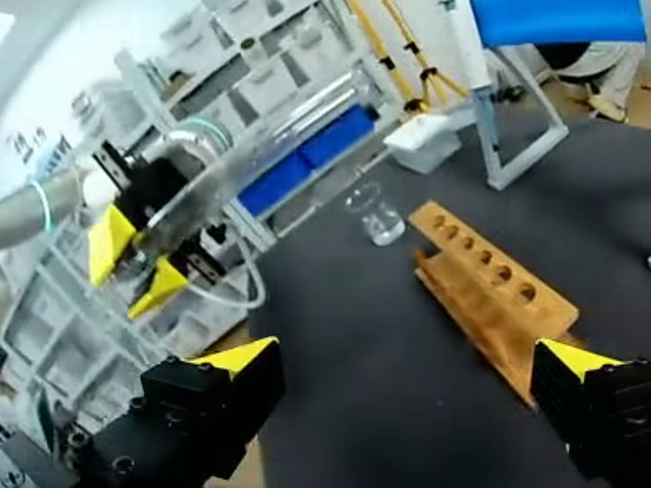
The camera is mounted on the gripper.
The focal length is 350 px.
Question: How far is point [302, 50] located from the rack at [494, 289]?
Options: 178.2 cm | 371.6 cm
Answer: 178.2 cm

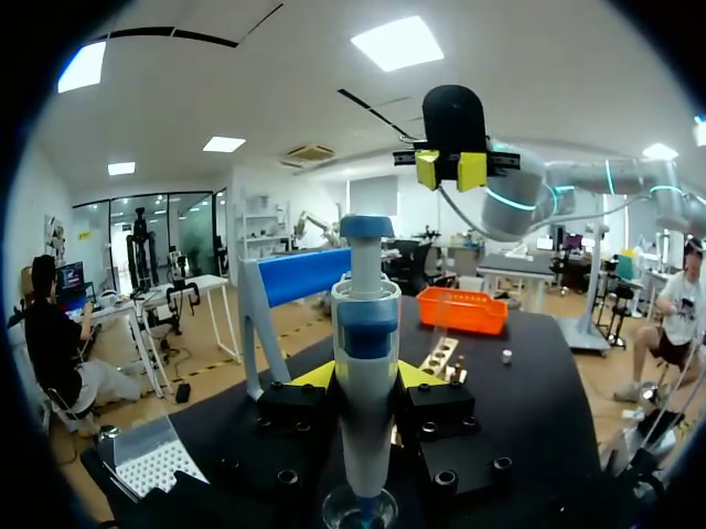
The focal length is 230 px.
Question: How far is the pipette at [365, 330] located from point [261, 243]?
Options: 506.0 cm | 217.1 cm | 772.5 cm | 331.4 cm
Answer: 506.0 cm

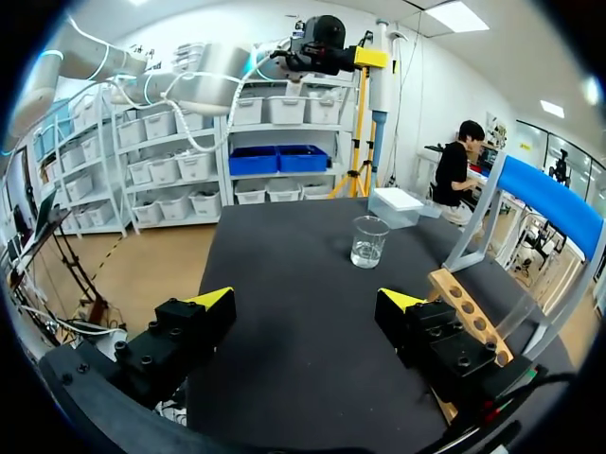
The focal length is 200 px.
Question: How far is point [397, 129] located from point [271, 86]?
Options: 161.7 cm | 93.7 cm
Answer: 161.7 cm

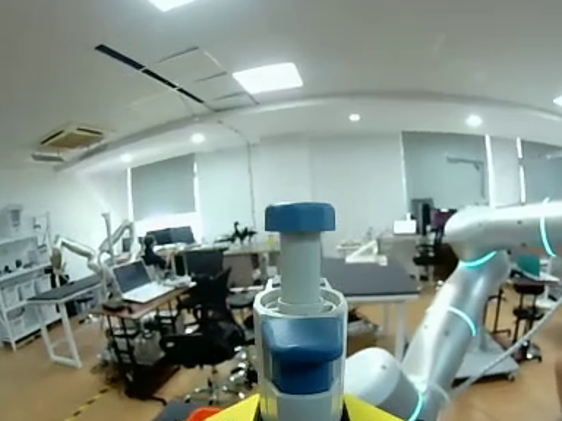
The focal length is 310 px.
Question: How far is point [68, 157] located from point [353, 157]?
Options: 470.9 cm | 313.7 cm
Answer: 470.9 cm

